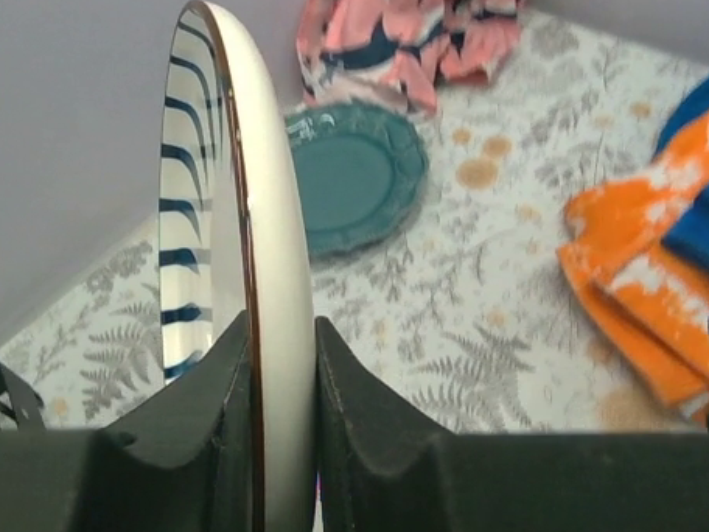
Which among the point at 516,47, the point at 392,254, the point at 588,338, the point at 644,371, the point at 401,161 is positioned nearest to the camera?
the point at 644,371

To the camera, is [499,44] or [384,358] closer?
[384,358]

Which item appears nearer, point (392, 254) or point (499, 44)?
point (392, 254)

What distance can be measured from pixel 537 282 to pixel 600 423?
12.6 centimetres

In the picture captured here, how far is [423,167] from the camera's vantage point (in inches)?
23.37

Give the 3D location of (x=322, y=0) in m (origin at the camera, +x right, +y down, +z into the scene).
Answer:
(-0.037, -0.305, 0.693)

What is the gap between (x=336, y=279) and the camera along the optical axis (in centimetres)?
56.5

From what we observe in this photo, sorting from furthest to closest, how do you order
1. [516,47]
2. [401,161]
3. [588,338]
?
[516,47] → [401,161] → [588,338]

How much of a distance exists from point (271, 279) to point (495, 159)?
1.760 ft

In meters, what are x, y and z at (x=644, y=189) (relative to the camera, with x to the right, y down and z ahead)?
(0.233, -0.063, 0.515)

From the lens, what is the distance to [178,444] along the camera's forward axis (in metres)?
0.07

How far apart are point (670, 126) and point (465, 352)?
0.28 metres

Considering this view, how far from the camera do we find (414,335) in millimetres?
522

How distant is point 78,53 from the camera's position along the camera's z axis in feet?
1.73

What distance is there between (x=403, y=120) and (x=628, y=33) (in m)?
0.30

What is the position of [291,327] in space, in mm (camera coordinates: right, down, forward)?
(-12, 11, 114)

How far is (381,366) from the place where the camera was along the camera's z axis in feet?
1.67

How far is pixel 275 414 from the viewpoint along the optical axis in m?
0.11

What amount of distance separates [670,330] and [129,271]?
481 millimetres

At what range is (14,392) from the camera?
1.573 ft

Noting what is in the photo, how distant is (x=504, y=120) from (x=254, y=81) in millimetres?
554

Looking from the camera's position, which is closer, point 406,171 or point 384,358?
point 384,358

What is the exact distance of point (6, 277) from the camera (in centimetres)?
58.1
